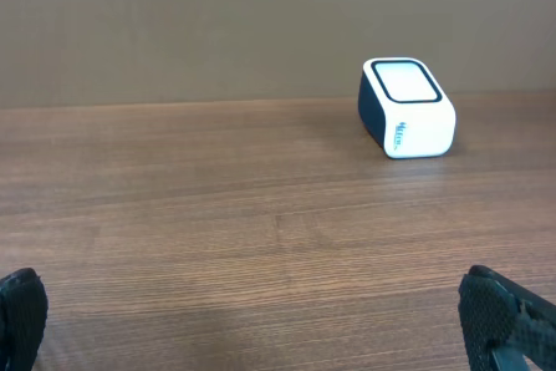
will need to grip the small box, how wide is it
(in cm) Digits only.
11.4

depth from camera for the small box
(in cm) Digits only.
46.2

